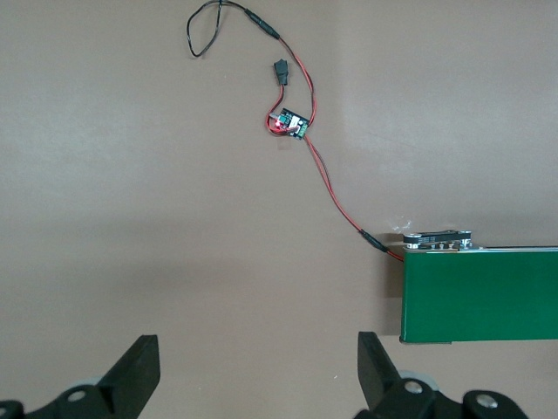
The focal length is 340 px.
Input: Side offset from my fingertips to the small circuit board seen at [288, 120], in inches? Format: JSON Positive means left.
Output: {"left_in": -0.8}
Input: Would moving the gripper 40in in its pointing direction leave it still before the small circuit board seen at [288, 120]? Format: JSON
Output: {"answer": false}
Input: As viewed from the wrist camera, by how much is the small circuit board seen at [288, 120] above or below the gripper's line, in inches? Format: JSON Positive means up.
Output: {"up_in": 7.1}
